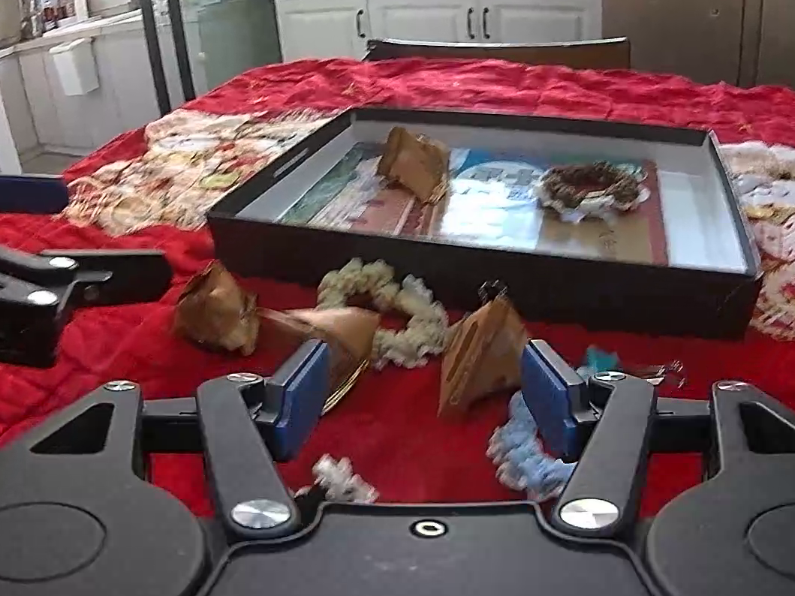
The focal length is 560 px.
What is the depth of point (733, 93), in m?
0.60
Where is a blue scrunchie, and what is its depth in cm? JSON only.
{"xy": [525, 453], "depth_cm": 19.6}
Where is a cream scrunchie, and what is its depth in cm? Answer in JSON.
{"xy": [390, 302], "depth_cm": 29.3}
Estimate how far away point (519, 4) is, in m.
1.84
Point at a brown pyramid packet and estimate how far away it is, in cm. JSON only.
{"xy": [414, 164], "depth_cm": 40.4}
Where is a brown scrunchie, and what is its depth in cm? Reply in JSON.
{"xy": [591, 186], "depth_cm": 38.6}
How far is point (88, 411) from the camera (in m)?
0.07
